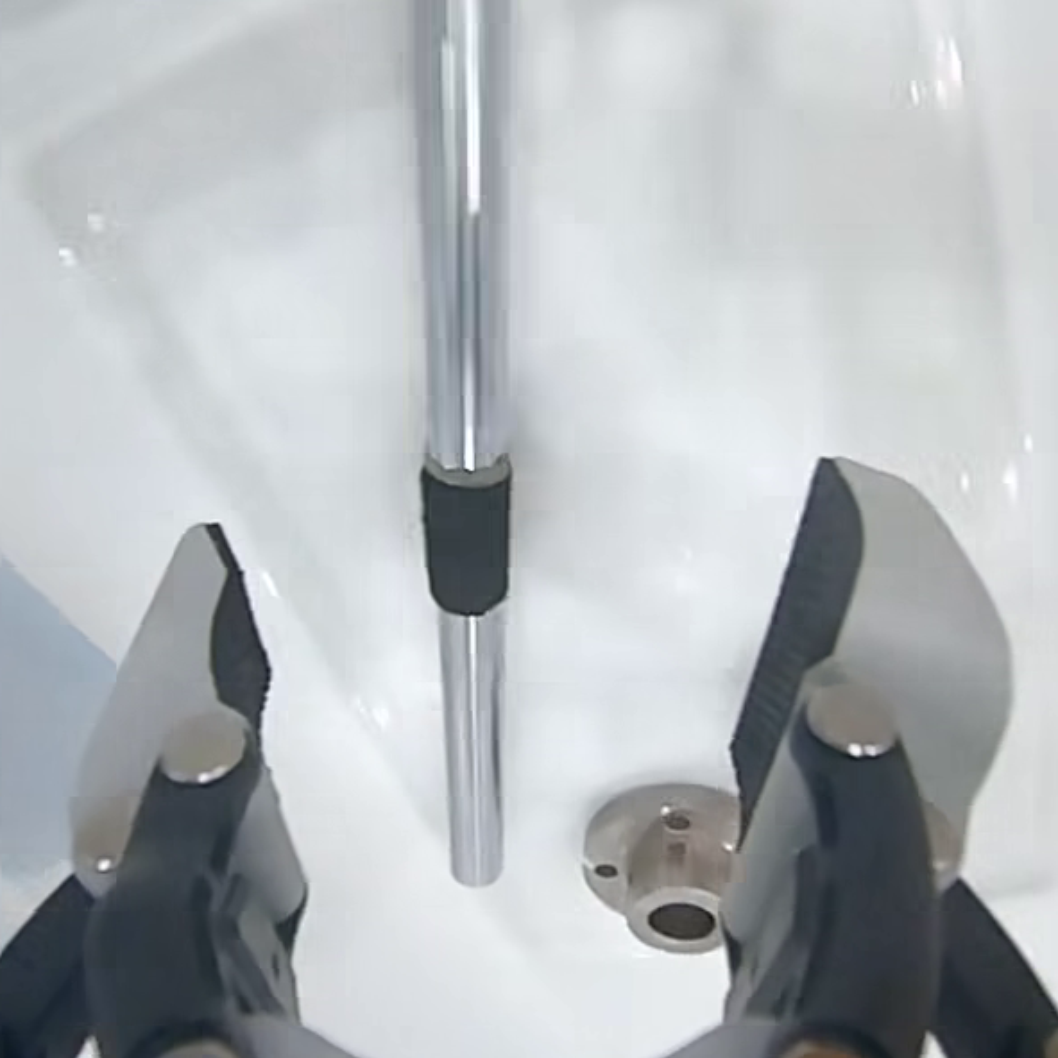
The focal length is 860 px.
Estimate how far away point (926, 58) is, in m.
0.144
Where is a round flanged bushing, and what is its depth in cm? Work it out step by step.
Position in the image: (665, 881)
Edge pixels: (644, 944), (669, 783)
Span in pixels = sqrt((669 - 644)**2 + (944 - 783)**2) = 163 px
True span ~ 4.5 cm
Depth = focal length * true span / span in pixels = 860 * 4.5 / 163 = 23.7 cm
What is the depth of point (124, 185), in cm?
17.4
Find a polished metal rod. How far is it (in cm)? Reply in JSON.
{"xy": [466, 253], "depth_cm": 17.2}
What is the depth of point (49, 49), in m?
0.161
